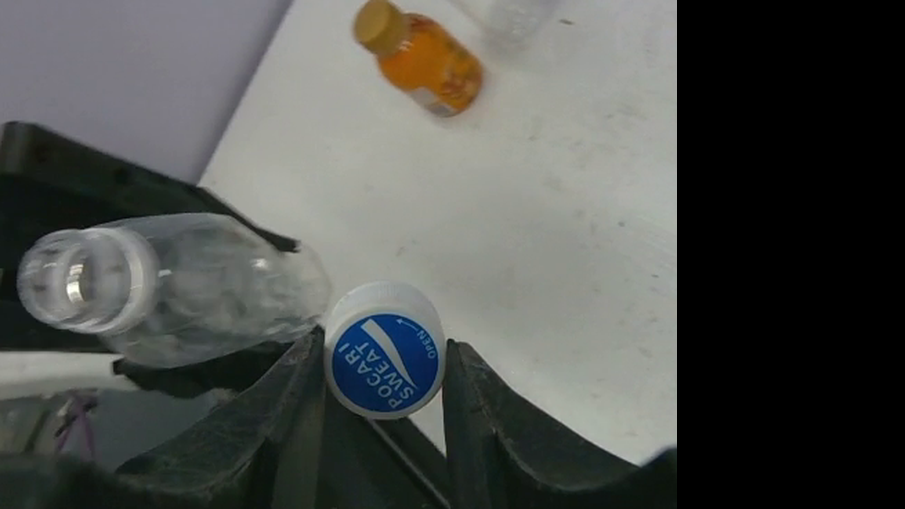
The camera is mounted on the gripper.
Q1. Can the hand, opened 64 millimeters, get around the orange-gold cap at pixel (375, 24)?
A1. yes

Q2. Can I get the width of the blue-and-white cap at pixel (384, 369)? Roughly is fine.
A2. approx. 28 millimeters

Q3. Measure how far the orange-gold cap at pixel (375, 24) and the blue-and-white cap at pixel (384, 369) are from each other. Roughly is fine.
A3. approx. 388 millimeters

